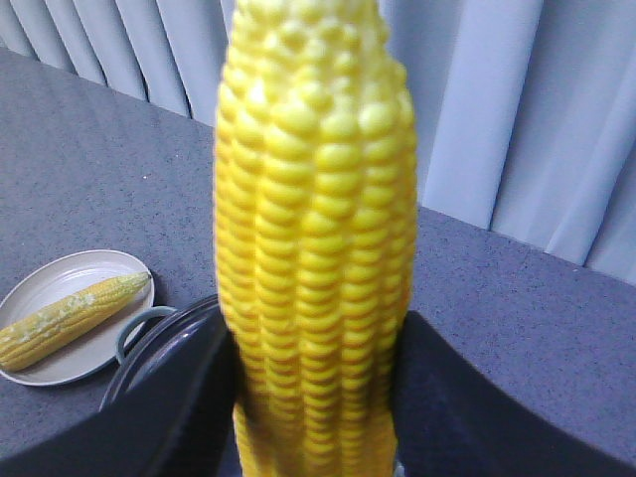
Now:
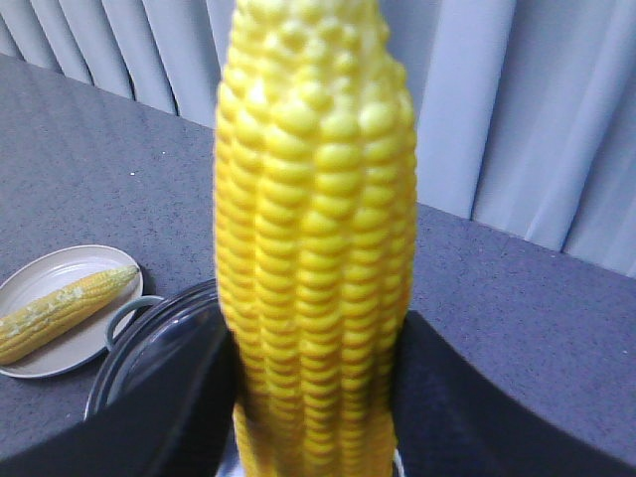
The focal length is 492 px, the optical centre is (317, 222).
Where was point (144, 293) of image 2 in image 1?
[156, 302]
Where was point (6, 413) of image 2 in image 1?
[15, 422]
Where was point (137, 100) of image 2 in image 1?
[151, 102]
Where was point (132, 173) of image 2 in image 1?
[145, 176]
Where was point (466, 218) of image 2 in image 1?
[485, 228]
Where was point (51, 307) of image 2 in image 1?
[61, 314]
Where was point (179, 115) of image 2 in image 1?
[192, 118]
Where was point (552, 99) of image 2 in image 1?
[579, 109]
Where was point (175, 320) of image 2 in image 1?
[186, 333]
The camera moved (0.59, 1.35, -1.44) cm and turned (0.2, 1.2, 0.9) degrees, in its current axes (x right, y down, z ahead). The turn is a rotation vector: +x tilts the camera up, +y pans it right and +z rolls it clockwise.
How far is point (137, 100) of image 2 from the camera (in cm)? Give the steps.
In image 1: (151, 102)
Lens distortion: small
With the camera's turn undone = (151, 102) rotated by (-0.2, -1.2, -0.9) degrees = (138, 106)
Parallax in y = 106 - 100 = 6 px, too small to triangulate
Depth: about 98.8 cm
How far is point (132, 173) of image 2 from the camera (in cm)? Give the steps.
In image 1: (145, 176)
Lens distortion: small
With the camera's turn undone = (145, 176) rotated by (-0.2, -1.2, -0.9) degrees = (133, 180)
Parallax in y = 180 - 173 = 7 px, too small to triangulate
Depth: about 80.3 cm
